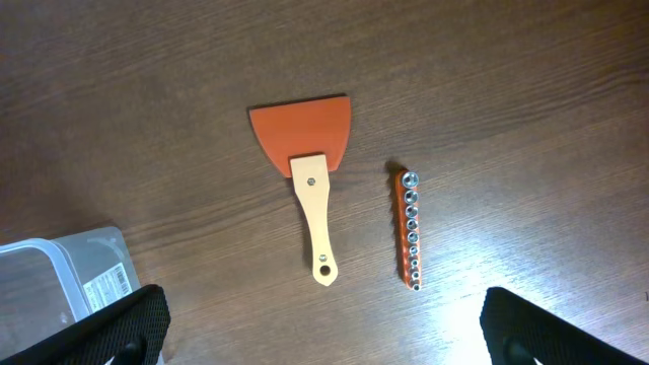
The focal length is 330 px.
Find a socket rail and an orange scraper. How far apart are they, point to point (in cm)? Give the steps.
Socket rail: pixel (408, 228), depth ≈ 32.6 cm
Orange scraper: pixel (309, 172), depth ≈ 31.6 cm
Offset in the image plane ≈ 11.1 cm
Depth offset = 32.6 - 31.6 = 1.0 cm
Distance = sqrt(offset in the image plane^2 + depth offset^2) = sqrt(11.1^2 + 1.0^2) = 11.1 cm
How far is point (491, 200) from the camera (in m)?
0.340
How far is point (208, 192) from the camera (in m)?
0.331
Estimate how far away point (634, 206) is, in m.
0.345
